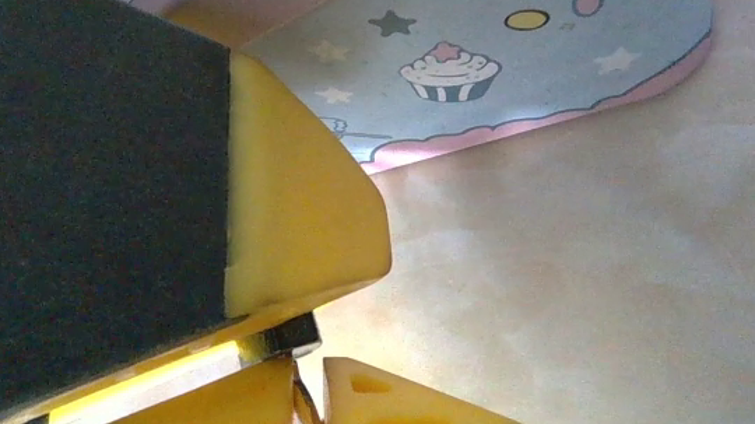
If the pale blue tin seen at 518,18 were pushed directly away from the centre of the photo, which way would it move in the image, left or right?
Right.

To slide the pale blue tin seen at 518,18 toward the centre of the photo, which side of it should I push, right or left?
Right.

